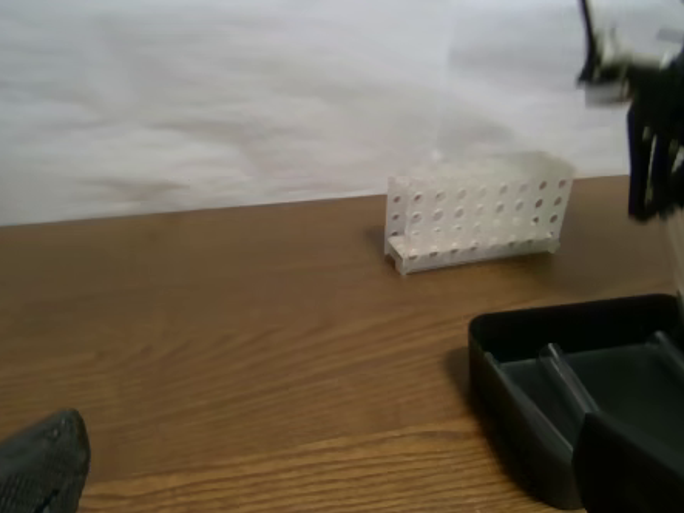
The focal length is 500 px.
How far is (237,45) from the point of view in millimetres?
537

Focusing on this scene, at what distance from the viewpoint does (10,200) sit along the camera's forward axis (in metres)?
0.560

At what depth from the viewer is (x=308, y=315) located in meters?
0.431

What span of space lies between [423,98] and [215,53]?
0.252 meters

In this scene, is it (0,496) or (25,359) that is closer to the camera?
(0,496)

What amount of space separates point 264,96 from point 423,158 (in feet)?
0.723

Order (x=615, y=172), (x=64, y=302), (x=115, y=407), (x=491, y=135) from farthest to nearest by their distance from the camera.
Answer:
1. (x=615, y=172)
2. (x=491, y=135)
3. (x=64, y=302)
4. (x=115, y=407)

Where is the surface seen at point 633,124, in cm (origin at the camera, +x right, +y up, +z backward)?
(19.6, 8.9, -34.0)

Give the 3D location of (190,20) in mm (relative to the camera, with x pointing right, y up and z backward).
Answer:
(-158, 245, -515)

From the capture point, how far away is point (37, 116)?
1.722ft

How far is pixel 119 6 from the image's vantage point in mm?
494

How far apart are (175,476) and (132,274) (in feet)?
0.827

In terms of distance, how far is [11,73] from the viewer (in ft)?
1.640

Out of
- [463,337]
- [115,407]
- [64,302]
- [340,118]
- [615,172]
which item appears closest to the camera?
[115,407]

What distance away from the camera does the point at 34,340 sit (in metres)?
0.395

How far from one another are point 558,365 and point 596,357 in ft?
0.136

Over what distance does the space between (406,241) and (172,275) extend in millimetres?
231

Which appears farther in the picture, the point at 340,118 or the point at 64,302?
the point at 340,118

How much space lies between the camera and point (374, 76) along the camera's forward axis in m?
0.589

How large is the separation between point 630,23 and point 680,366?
0.469m

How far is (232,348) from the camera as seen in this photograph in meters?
0.392

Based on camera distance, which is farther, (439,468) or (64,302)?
(64,302)

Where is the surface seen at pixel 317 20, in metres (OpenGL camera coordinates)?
(-0.027, 0.257, -0.544)
